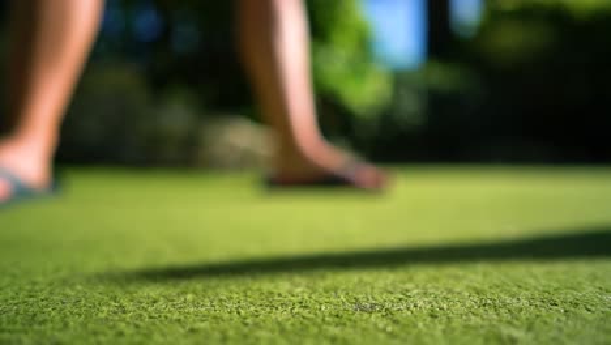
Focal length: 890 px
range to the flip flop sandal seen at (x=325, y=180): 75.1 inches
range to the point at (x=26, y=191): 62.6 inches
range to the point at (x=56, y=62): 63.9 inches
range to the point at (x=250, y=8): 74.5 inches
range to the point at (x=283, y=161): 76.0 inches
